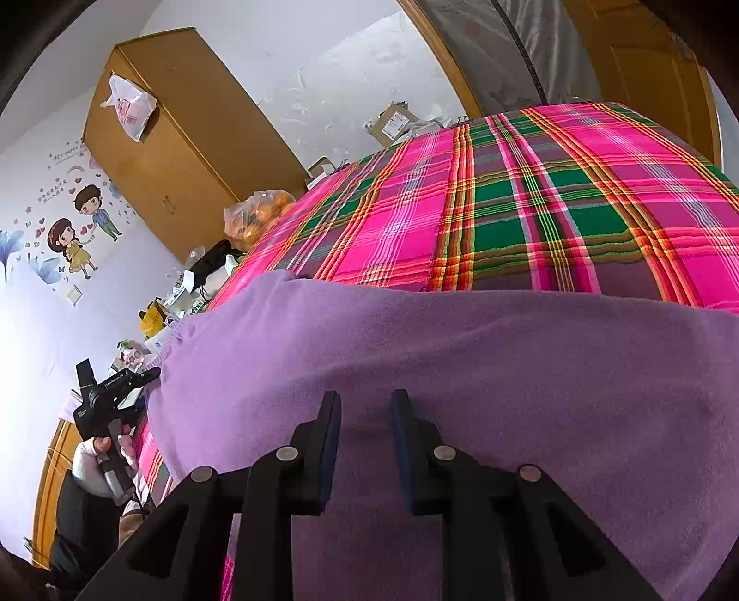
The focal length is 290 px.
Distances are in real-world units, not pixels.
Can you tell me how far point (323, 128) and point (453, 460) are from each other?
1.60 metres

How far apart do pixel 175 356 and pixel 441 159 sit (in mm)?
483

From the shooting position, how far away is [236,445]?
16.9 cm

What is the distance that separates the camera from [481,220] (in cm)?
19.8

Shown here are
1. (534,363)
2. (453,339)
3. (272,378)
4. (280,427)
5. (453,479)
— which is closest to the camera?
(453,479)

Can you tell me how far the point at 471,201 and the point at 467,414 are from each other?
198 mm

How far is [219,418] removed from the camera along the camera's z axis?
20.2cm

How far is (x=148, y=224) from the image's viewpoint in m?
1.31

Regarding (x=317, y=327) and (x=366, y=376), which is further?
(x=317, y=327)

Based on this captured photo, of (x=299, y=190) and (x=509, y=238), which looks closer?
(x=509, y=238)

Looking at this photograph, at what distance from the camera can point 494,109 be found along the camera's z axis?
3.539 ft

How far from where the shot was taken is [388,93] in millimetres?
1002

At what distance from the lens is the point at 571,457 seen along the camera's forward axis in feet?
0.23

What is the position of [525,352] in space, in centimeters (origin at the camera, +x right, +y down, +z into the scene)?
(6.6, 1.1, 10.4)

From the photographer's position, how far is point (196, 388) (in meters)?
0.26

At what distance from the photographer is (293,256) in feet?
1.18

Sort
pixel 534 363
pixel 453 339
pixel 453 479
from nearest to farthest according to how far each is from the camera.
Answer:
1. pixel 453 479
2. pixel 534 363
3. pixel 453 339

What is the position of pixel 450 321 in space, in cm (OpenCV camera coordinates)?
(4.1, -0.2, 13.6)

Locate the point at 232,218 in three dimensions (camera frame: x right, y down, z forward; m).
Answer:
(-0.482, -0.380, 0.881)

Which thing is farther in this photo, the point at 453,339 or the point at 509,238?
the point at 509,238

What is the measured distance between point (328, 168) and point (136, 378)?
1403 mm

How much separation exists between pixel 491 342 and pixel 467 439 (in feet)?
0.14

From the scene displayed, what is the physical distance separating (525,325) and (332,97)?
150.5cm
